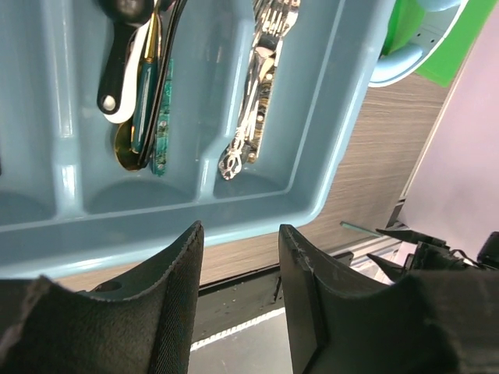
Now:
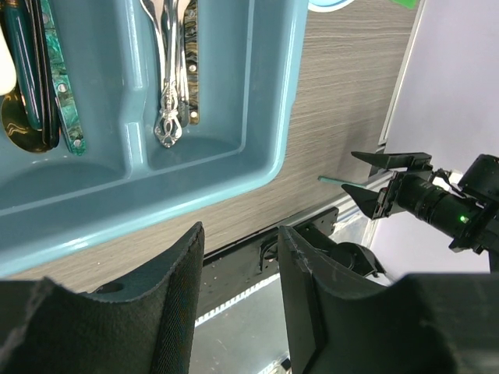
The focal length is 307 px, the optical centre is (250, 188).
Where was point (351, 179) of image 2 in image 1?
[371, 227]
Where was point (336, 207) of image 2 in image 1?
[351, 252]
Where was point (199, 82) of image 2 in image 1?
[263, 130]
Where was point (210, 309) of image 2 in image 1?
[223, 330]
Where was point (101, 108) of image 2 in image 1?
[189, 143]
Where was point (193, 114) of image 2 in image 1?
[251, 154]
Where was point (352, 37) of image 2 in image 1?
[390, 106]
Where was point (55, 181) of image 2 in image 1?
[139, 195]
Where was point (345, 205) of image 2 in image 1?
[359, 251]
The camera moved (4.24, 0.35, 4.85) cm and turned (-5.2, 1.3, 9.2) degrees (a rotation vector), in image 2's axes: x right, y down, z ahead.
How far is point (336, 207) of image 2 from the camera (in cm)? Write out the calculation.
Same point in image 1: (351, 252)
Lens distortion: small
With the camera's turn undone = (351, 252) rotated by (5.2, -1.3, -9.2) degrees = (349, 207)
Disparity in x = 349 - 336 = 13 px
Pixels from centre = 349 - 250 = 99 px
Depth = (focal length * move right - pixels from centre * move ahead) / disparity = (307 * 4.24 - 99 * 4.85) / 13 = (1301.68 - 480.15) / 13 = 821.53 / 13 = 63.2 cm
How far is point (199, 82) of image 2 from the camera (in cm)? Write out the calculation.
Same point in image 1: (263, 130)
Lens distortion: small
With the camera's turn undone = (263, 130) rotated by (5.2, -1.3, -9.2) degrees = (244, 100)
Disparity in x = 244 - 199 = 45 px
Pixels from centre = 244 - 250 = -6 px
Depth = (focal length * move right - pixels from centre * move ahead) / disparity = (307 * 4.24 - (-6) * 4.85) / 45 = (1301.68 - (-29.1)) / 45 = 1330.78 / 45 = 29.6 cm
